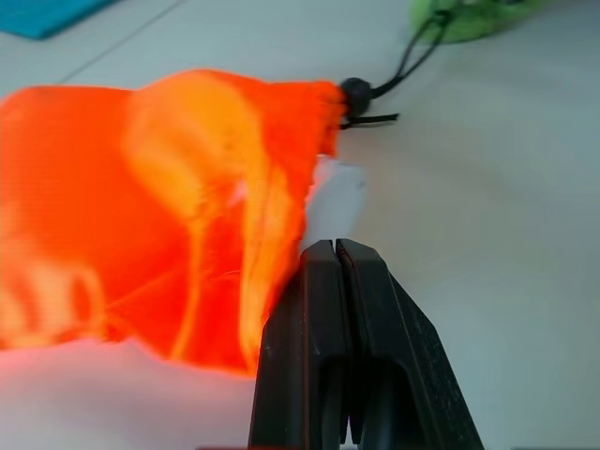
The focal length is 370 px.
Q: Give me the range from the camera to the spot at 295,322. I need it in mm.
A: 66
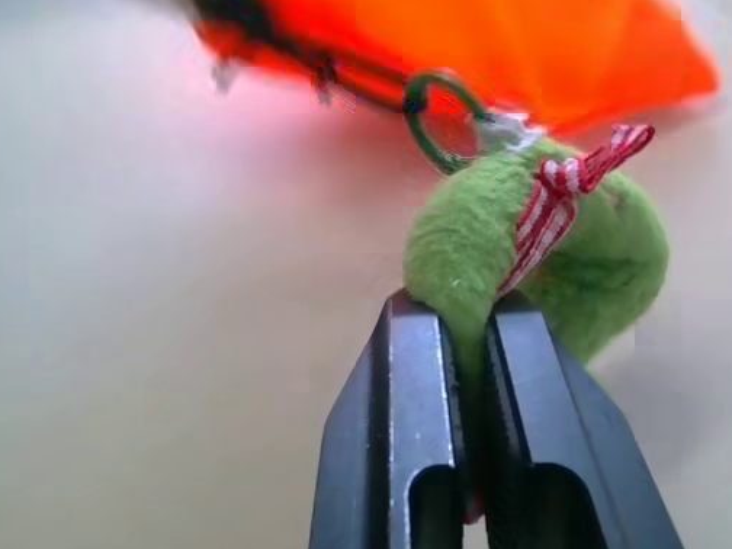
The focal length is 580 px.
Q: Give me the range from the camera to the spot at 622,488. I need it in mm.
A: 59
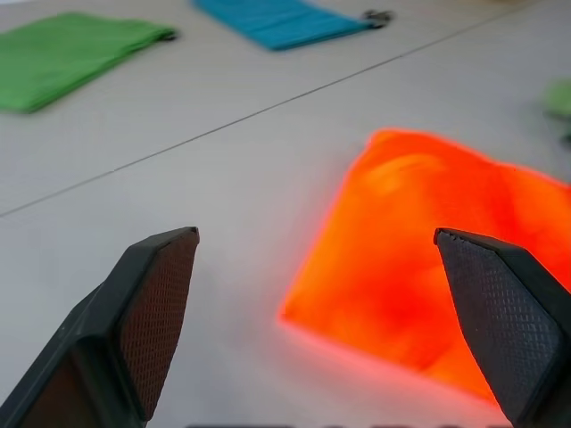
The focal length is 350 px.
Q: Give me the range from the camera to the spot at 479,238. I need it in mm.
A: 87
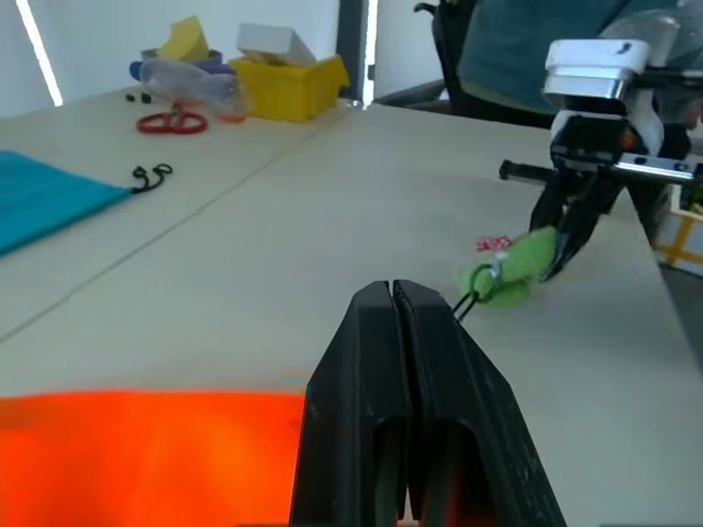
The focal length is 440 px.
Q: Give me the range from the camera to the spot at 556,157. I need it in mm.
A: 271
